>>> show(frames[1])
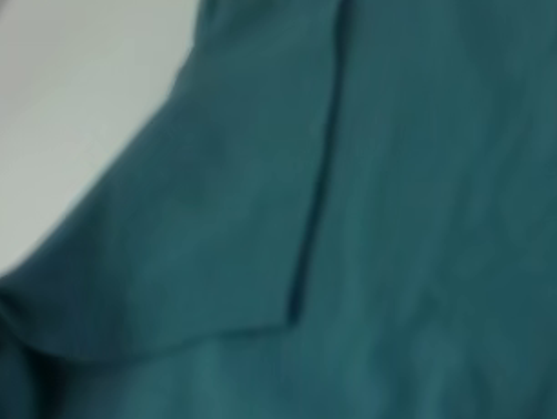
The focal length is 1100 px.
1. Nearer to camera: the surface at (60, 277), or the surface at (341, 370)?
The surface at (341, 370).
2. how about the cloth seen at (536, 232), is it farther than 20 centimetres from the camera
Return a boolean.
True
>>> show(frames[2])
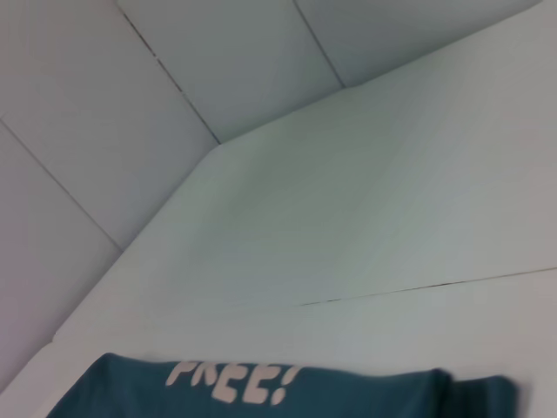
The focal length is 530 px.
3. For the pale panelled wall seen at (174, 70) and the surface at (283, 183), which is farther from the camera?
The pale panelled wall seen at (174, 70).
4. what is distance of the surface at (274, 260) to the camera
63.4 centimetres.
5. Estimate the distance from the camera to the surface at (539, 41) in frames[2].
69.0 centimetres.
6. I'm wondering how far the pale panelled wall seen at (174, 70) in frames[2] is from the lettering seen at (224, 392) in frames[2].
85.1 centimetres.
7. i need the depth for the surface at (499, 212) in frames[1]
35.6 centimetres.
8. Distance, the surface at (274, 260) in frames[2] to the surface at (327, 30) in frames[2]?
50.1 centimetres.
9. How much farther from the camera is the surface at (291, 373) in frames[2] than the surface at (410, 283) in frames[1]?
8.4 centimetres.
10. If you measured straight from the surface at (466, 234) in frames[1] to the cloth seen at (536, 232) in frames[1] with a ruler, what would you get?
2.7 centimetres.
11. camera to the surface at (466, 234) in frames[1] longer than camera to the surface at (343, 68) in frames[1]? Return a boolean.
False
